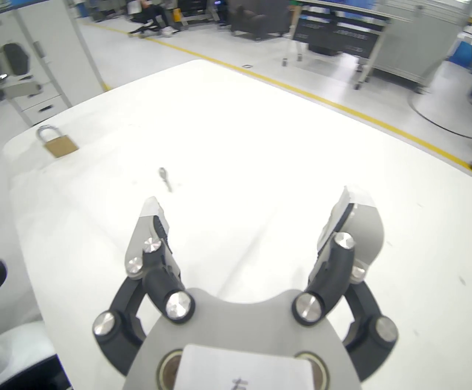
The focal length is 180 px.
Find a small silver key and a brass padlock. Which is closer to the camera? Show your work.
Small silver key: at (165, 178), depth: about 27.6 cm
Brass padlock: at (58, 143), depth: about 30.5 cm
Compare the depths: 27.6 < 30.5
Closer to the camera: small silver key
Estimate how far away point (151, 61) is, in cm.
258.6
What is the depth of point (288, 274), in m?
0.20
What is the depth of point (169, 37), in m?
3.38
